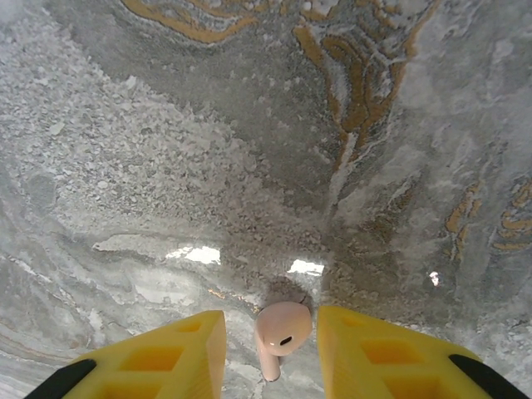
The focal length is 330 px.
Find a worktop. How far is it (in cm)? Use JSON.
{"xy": [249, 125], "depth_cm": 8.3}
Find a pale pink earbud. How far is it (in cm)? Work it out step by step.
Location: (281, 328)
Endpoints: (255, 320), (294, 349)
Size in pixels = √((294 − 255)² + (349 − 320)²) = 49 px
Real size ≈ 1.4 cm
Depth = focal length × real size / size in pixels = 330 × 1.4 / 49 = 9.4 cm
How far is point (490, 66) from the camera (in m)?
0.068
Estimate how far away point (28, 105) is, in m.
0.094
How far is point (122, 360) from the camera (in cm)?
6.4
